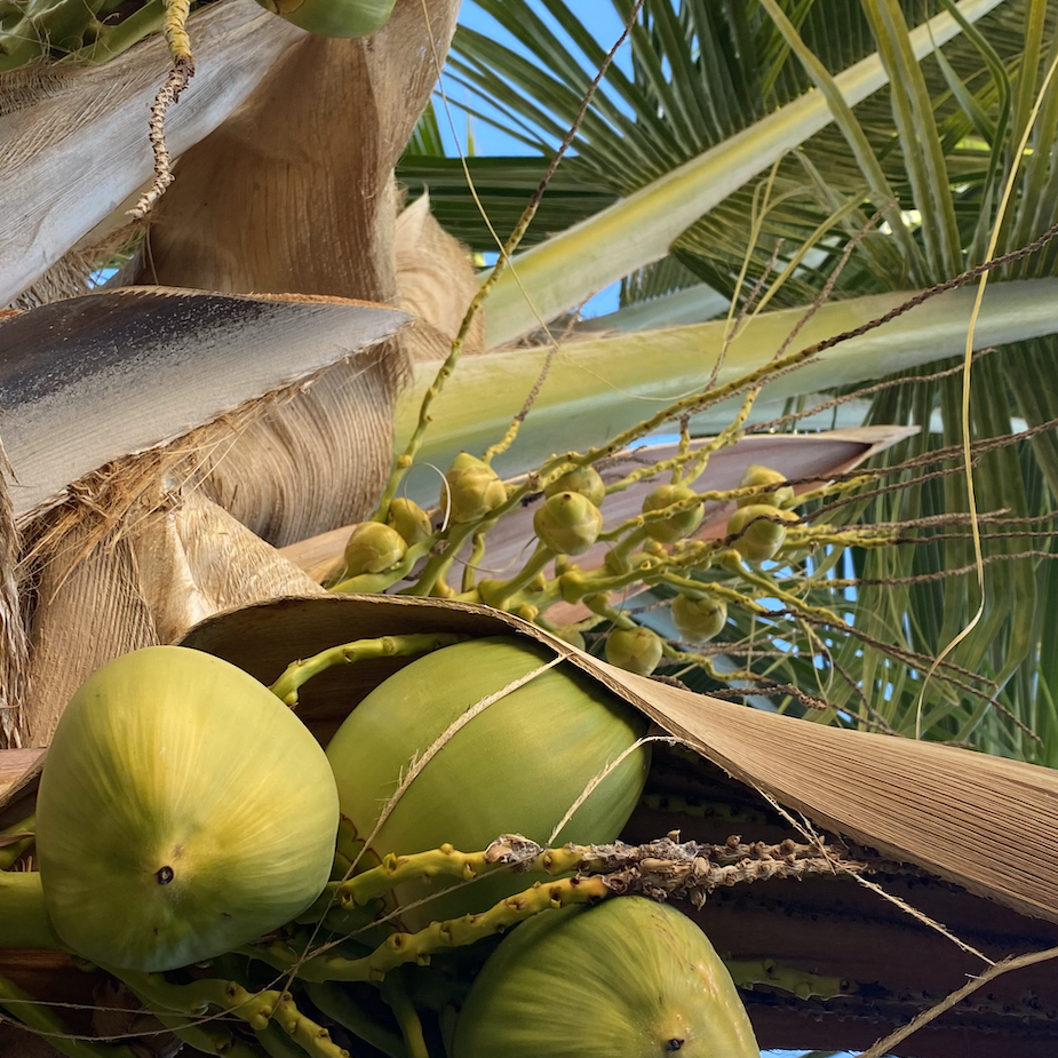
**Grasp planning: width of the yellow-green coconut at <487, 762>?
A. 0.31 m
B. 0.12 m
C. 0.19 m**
C. 0.19 m

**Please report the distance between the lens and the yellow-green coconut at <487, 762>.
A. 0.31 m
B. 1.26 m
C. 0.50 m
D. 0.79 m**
B. 1.26 m

